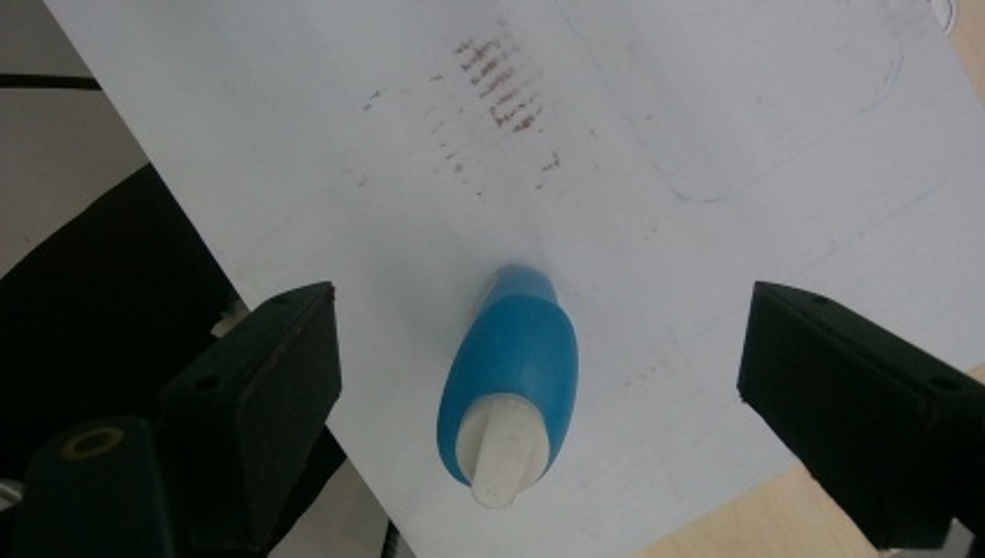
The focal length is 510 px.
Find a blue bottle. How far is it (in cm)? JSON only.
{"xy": [507, 401], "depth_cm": 17.8}
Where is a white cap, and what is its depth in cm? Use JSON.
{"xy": [500, 445], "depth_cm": 16.8}
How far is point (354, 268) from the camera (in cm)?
36.6
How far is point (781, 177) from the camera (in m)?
0.347
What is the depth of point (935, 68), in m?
0.336
